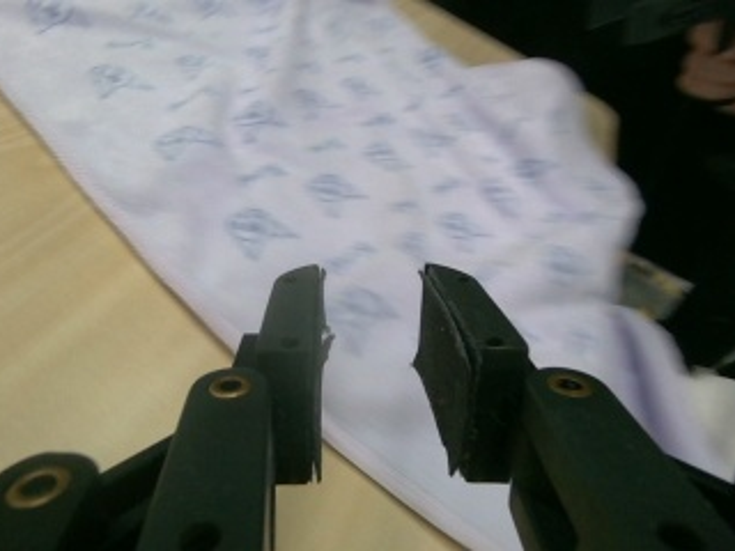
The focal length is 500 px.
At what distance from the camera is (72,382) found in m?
0.148

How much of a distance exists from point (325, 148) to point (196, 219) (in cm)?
10.2

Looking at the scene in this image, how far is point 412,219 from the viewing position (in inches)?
10.74

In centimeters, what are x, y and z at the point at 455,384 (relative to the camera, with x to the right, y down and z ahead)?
(1.4, 1.8, 8.4)

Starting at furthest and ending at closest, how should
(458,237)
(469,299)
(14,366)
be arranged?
1. (458,237)
2. (14,366)
3. (469,299)

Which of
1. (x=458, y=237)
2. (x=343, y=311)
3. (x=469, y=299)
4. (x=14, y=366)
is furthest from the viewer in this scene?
(x=458, y=237)

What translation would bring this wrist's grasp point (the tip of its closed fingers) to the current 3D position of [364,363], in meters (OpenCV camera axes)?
(-0.001, 0.027, 0.084)

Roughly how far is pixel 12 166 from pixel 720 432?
39.5 cm

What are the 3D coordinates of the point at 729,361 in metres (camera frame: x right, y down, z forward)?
(0.341, 0.082, 0.500)

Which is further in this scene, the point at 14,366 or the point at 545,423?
the point at 14,366

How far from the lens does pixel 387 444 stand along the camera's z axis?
180 mm

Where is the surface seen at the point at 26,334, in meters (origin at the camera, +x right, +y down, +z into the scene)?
(-0.110, 0.019, 0.151)

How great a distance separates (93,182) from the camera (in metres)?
0.198

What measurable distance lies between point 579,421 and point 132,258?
0.560 ft

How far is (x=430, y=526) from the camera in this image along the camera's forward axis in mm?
168

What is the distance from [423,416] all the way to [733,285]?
16.40 inches

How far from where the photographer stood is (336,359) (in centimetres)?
19.4

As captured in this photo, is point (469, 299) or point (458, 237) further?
point (458, 237)

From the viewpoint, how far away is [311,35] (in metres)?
0.375

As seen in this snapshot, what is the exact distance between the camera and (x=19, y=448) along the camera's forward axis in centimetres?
13.1

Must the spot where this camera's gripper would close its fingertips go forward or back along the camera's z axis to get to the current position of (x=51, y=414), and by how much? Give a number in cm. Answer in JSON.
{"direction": "forward", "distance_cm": 2.6}

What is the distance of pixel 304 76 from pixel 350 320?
0.196 m

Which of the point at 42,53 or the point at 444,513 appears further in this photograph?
the point at 42,53

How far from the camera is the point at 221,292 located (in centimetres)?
19.2

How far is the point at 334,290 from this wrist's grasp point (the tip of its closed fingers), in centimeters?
10.3

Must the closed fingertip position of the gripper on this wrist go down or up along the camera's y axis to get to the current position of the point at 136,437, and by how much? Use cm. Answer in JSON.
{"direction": "down", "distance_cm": 4.2}

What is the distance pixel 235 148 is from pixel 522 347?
212mm
